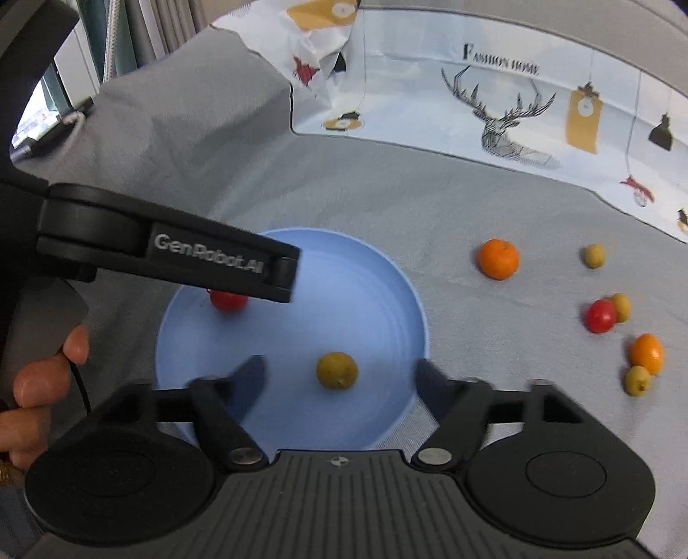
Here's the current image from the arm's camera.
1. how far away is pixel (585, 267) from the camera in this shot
The distance from the camera to pixel (585, 267) is 26.7 cm.
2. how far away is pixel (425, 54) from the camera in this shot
The distance from the camera to pixel (425, 54) is 40.9 cm.
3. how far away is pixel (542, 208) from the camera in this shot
The distance from the camera to pixel (542, 208) is 31.7 cm.
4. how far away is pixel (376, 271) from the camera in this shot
The distance from the camera to pixel (376, 271) is 25.5 cm.
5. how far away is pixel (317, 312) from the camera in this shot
The distance from the camera to pixel (317, 312) is 24.9 cm.
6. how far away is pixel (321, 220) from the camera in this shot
The distance from the camera to pixel (321, 220) is 31.9 cm.
